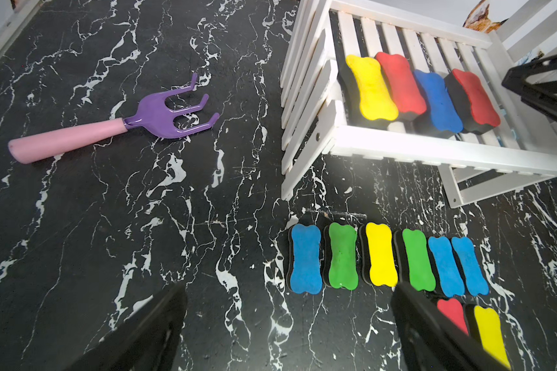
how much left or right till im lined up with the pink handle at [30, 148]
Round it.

Left by 11 inches

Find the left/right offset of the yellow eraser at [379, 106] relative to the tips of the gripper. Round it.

Right by 3 inches

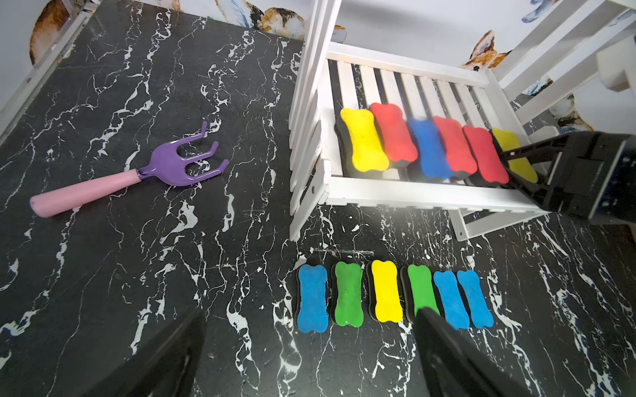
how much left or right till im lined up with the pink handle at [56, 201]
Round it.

Left by 11 inches

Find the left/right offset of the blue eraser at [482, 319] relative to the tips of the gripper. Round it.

Right by 9 inches

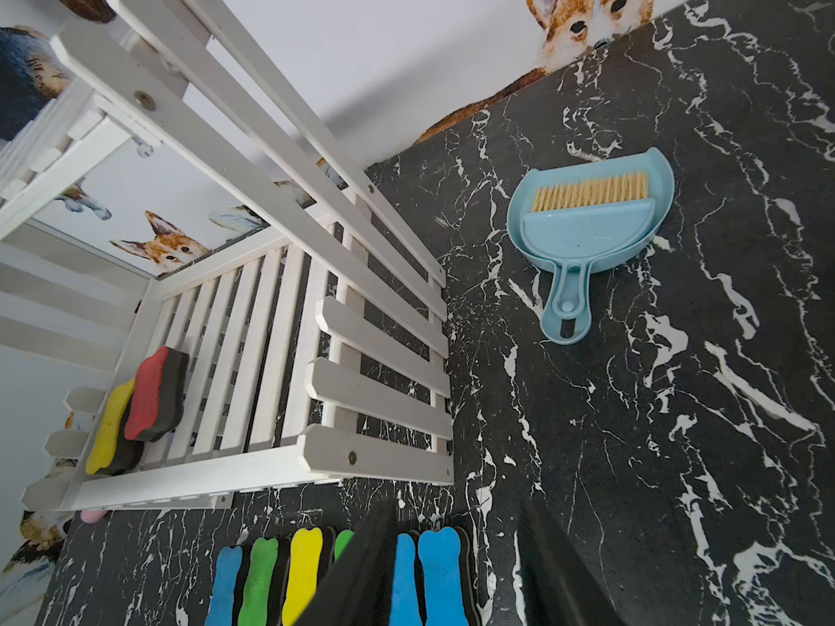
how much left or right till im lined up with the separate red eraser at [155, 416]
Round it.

Left by 10 inches

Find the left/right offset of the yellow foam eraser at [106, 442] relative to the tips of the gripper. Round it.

Left by 12 inches

